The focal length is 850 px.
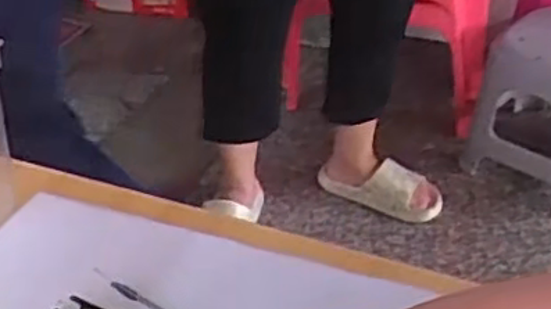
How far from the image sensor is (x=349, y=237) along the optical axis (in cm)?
166.7

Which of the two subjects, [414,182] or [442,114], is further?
[442,114]

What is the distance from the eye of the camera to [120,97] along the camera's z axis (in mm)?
2091

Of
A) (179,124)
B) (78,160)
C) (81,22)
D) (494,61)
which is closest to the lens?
(78,160)

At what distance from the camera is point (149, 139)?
1.949 meters

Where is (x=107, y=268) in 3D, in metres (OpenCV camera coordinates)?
(-0.112, 0.076, 0.570)

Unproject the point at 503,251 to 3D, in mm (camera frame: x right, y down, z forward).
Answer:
(435, 186, 1609)

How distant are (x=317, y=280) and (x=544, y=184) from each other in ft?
4.324

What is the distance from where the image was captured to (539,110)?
197.3cm

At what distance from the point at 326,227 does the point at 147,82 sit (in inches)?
28.29

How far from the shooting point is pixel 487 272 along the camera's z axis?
1.561 metres

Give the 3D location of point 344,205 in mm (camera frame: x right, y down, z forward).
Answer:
(143, 106, 1740)

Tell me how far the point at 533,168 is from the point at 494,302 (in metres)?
1.391

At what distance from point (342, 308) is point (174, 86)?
165.1 cm

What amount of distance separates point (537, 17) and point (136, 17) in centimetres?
123.2

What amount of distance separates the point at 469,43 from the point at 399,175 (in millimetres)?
348

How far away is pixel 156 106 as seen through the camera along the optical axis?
2.050 m

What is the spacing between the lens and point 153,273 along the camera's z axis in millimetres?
561

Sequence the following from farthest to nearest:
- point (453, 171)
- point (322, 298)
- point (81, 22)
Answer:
point (81, 22) → point (453, 171) → point (322, 298)

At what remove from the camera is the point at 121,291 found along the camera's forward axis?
1.809 feet

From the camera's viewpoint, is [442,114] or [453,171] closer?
[453,171]

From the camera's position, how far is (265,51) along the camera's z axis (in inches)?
59.75

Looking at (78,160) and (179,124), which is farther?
(179,124)
